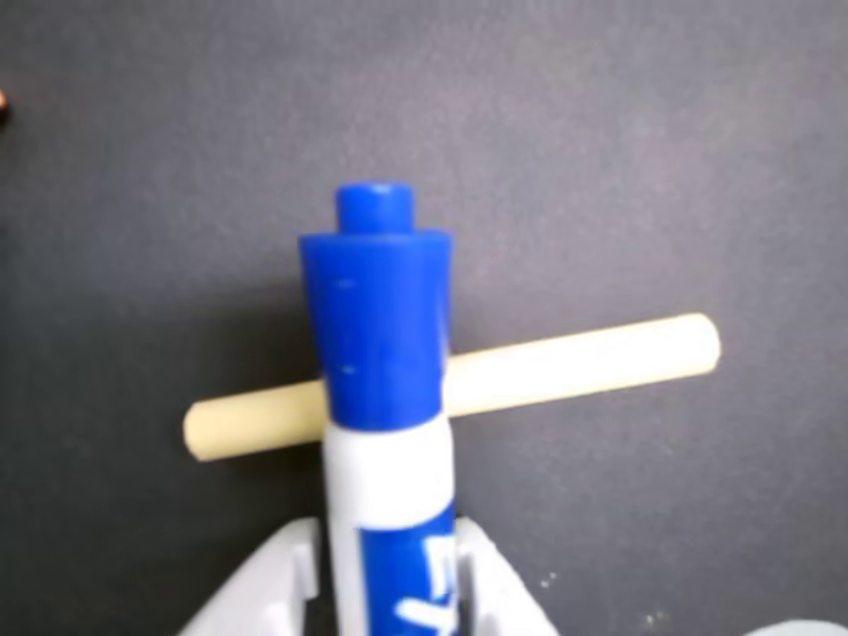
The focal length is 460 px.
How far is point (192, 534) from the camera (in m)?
0.083
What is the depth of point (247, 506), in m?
0.082
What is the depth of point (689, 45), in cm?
6.9
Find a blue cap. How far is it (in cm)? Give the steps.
Location: (375, 274)
Opposite edges: (374, 183), (374, 429)
Size in pixels = 429 - 183 = 246 px
Real size ≈ 2.7 cm
Depth = focal length · real size / size in pixels = 460 · 2.7 / 246 = 5.0 cm
